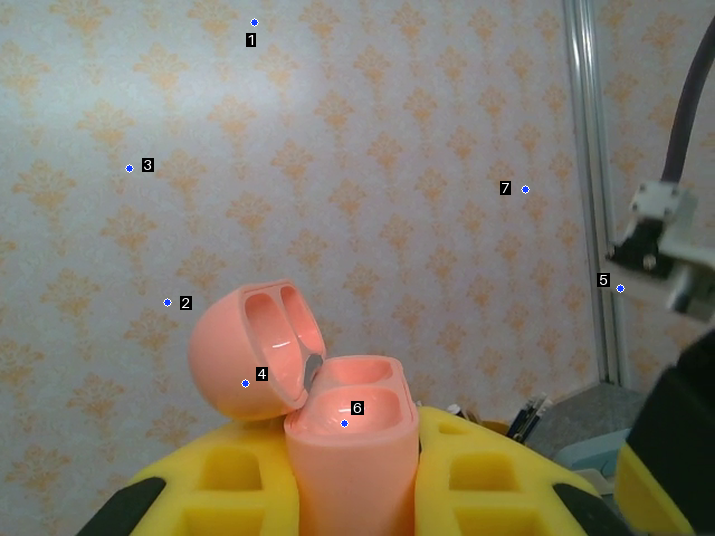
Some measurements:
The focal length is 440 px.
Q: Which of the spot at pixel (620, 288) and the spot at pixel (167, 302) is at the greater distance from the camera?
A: The spot at pixel (167, 302)
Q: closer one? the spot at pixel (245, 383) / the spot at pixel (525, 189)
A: The spot at pixel (245, 383)
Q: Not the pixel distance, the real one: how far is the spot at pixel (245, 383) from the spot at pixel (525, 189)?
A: About 78.6 cm
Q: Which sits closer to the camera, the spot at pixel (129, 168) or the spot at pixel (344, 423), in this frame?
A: The spot at pixel (344, 423)
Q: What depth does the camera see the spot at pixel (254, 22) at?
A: About 56.4 cm
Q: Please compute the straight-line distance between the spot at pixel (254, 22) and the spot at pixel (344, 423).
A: About 61.3 cm
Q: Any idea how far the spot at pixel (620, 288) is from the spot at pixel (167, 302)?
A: About 48.5 cm
